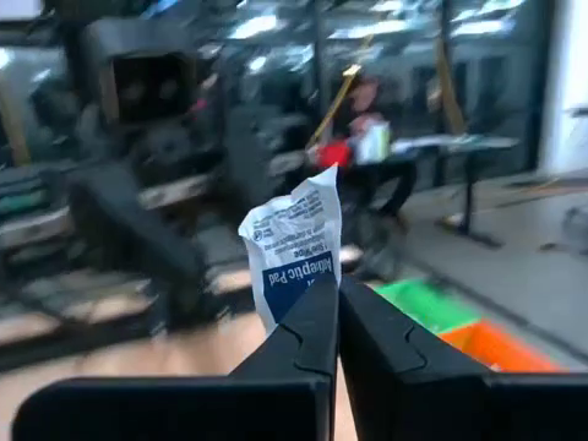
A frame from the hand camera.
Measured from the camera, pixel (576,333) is 194 cm away.
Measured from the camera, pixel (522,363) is 47 cm away.
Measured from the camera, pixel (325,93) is 345 cm away.
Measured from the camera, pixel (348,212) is 247 cm away.
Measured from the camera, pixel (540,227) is 334 cm away.
